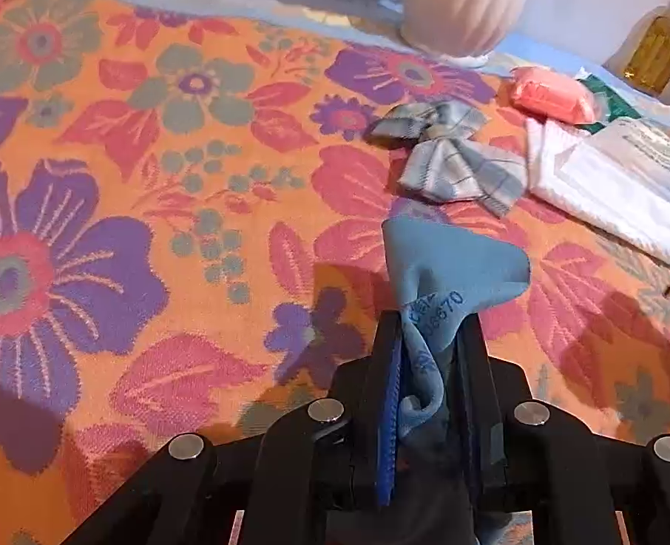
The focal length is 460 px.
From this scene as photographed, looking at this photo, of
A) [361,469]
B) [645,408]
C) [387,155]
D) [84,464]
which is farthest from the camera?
[387,155]

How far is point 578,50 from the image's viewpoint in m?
0.414

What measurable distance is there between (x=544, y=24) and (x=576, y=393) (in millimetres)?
420

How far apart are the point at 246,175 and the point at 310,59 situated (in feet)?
0.364

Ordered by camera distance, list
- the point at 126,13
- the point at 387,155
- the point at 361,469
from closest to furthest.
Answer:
the point at 361,469 → the point at 387,155 → the point at 126,13

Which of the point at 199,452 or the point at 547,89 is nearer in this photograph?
the point at 199,452

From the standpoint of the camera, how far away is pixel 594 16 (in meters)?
0.378

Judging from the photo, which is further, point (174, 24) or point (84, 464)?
point (174, 24)

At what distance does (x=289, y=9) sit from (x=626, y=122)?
250mm

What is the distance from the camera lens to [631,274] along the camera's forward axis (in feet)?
0.635

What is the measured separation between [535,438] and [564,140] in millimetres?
240

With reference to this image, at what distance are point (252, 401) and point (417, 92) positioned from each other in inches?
8.07

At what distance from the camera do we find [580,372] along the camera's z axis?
15.3cm

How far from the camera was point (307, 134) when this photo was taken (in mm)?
207

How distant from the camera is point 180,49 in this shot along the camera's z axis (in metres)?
0.224

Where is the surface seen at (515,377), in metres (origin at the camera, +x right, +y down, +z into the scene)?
(0.037, 0.023, 0.089)

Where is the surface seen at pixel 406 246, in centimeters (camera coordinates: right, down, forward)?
(2.0, -0.7, 12.8)

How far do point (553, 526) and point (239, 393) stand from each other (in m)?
0.095

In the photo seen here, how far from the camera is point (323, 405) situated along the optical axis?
0.286 ft

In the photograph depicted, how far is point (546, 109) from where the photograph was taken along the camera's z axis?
0.850 ft

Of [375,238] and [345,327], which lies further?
[375,238]

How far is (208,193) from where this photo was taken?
0.561ft

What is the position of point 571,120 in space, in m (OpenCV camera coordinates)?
(0.153, -0.099, 0.256)
